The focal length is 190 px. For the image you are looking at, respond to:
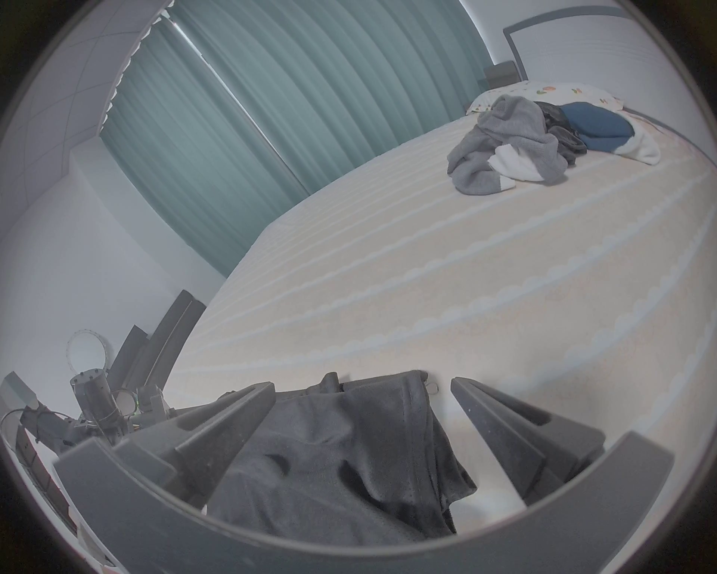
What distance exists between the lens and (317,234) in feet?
1.733

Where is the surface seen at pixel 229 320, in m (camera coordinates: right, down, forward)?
(-0.366, 0.090, 0.487)

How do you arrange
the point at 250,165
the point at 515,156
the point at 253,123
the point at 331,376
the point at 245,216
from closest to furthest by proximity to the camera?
the point at 331,376, the point at 515,156, the point at 253,123, the point at 250,165, the point at 245,216

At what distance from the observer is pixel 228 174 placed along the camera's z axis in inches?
51.57

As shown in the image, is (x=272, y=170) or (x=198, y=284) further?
(x=198, y=284)

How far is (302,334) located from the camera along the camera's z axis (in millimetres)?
273

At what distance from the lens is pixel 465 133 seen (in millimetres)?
531

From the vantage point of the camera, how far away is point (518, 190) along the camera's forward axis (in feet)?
0.727

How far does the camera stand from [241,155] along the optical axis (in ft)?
3.958

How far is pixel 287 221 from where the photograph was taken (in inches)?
38.70

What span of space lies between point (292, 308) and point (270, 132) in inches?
58.53

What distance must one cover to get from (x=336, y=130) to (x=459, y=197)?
1273 mm

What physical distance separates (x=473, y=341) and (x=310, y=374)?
0.178 m

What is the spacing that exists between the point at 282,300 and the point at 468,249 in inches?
13.32

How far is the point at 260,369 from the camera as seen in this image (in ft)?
0.897

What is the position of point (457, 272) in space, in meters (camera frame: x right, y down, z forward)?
(0.109, -0.017, 0.200)

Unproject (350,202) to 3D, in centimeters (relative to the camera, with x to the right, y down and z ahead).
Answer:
(-2.6, -26.7, 57.6)

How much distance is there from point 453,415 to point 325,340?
0.545 feet

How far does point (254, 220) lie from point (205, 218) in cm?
60.4

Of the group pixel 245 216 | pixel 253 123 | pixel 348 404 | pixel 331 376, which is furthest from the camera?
pixel 245 216

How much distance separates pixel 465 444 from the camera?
0.100 meters

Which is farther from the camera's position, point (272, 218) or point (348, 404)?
point (272, 218)

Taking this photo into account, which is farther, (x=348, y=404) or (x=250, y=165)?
(x=250, y=165)
